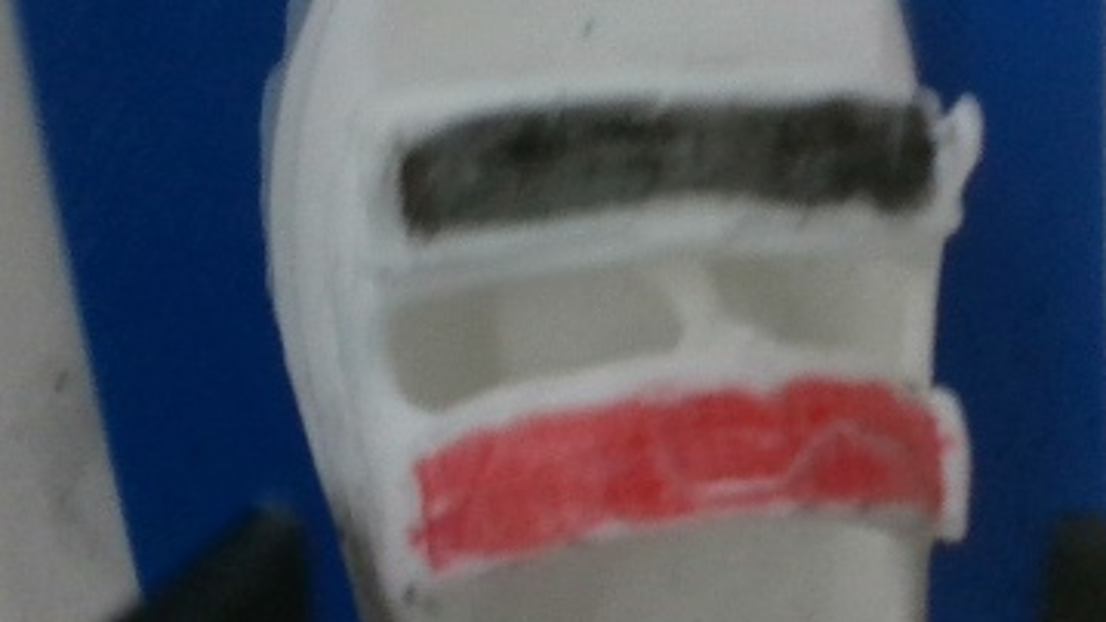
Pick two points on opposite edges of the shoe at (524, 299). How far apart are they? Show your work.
Actual size ≈ 6.5 cm
Endpoints: (275, 314), (939, 275)
Apparent size = √((939 − 275)² + (314 − 275)²) = 665 px
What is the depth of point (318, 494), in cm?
14.1
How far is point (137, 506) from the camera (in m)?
0.14
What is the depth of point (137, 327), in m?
0.14
